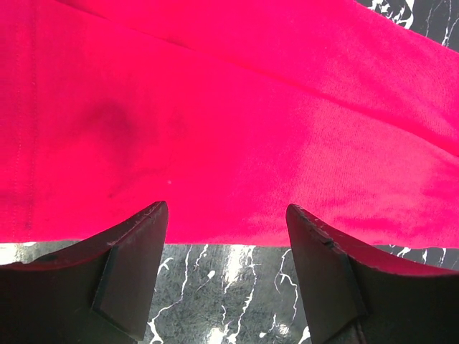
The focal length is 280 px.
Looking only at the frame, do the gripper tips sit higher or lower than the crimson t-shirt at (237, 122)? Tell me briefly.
In the frame, the gripper tips appear lower than the crimson t-shirt at (237, 122).
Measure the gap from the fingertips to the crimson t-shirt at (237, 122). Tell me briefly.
6.8 cm, roughly.
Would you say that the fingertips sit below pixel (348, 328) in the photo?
No.
